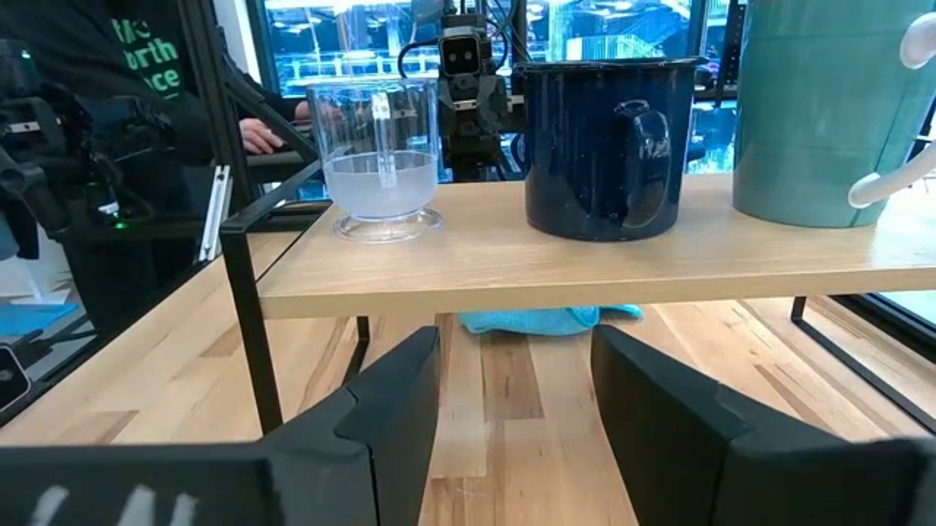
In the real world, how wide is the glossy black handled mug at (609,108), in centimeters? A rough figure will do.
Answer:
8 cm.
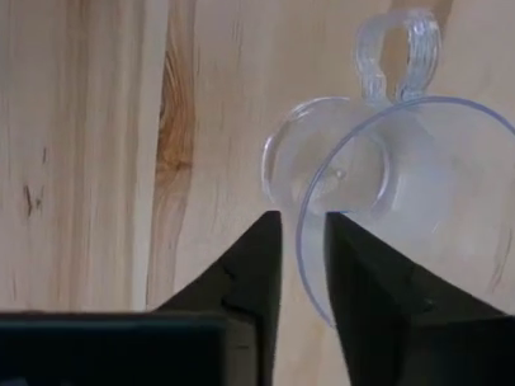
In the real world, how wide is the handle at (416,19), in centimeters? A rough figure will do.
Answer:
4 cm.
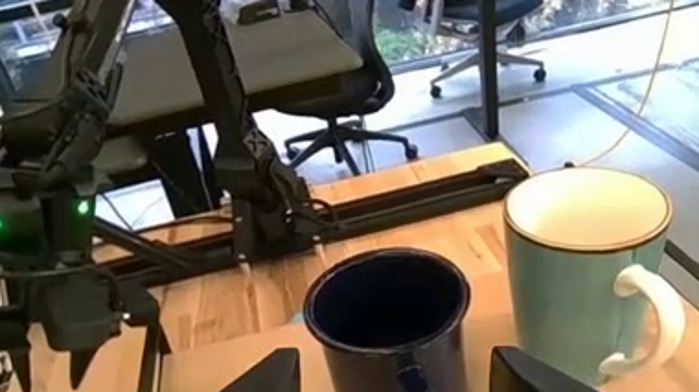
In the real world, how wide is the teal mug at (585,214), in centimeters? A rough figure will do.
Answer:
9 cm.
